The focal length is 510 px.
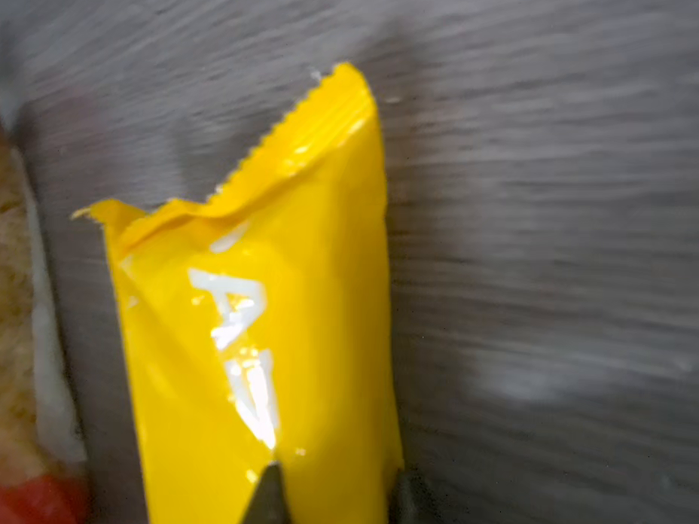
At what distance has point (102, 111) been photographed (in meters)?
0.181

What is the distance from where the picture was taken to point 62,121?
0.210 m

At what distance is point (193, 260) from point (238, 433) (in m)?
0.032

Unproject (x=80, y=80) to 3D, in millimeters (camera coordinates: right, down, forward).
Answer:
(-105, -67, 192)

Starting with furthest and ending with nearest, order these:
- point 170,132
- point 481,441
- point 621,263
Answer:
point 170,132 > point 481,441 > point 621,263

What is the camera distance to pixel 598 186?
7.2cm

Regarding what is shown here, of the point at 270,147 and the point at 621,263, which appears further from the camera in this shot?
the point at 270,147

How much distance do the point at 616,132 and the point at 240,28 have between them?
8.9 cm

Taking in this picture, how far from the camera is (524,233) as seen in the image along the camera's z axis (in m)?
0.081

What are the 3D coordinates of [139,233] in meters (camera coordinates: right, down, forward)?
(-0.046, -0.006, 0.110)

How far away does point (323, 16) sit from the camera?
0.101 m

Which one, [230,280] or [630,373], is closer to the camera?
[630,373]

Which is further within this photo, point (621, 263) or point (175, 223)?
point (175, 223)

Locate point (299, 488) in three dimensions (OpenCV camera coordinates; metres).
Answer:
(-0.008, 0.034, 0.087)

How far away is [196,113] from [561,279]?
103mm

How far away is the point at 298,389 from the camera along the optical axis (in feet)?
0.287

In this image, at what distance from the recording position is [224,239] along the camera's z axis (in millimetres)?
96

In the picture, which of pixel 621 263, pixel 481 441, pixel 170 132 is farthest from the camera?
pixel 170 132

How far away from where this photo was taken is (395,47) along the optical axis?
90 mm

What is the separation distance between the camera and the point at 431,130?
8.8 cm

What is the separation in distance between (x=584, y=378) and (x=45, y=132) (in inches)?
9.34

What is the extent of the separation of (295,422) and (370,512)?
0.71 inches

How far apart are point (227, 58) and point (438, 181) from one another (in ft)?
0.223
